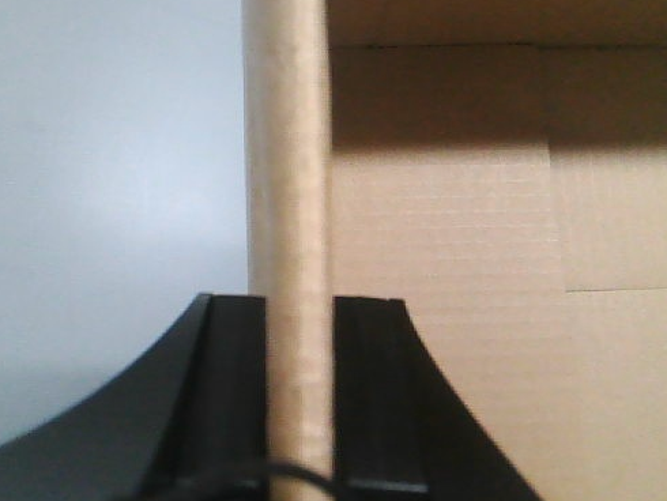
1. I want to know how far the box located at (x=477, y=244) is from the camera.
12.1 inches
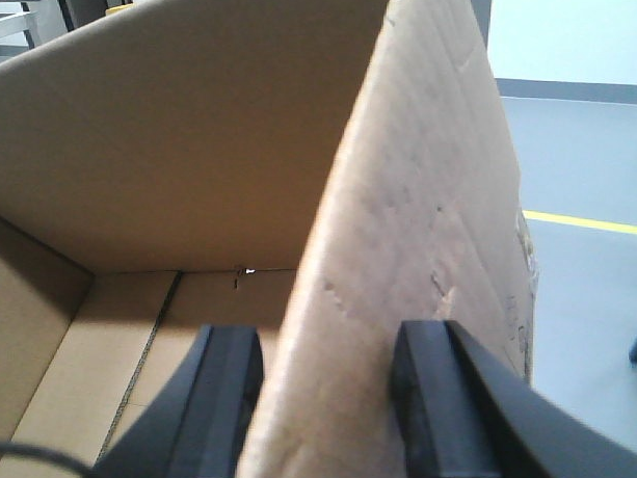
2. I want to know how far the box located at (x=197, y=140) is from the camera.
11.3 inches
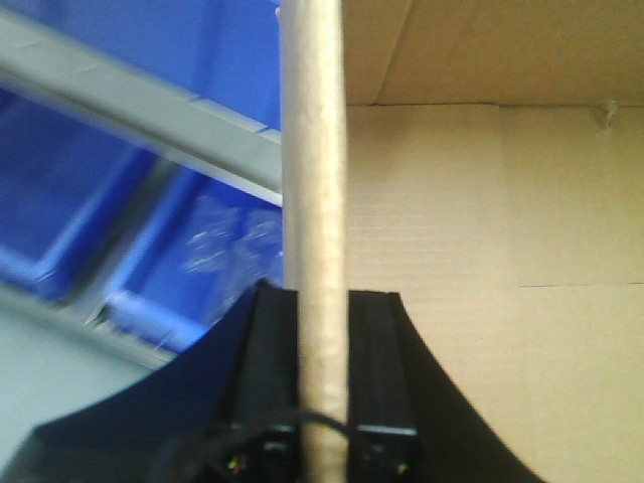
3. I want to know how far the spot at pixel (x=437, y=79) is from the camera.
11.8 inches
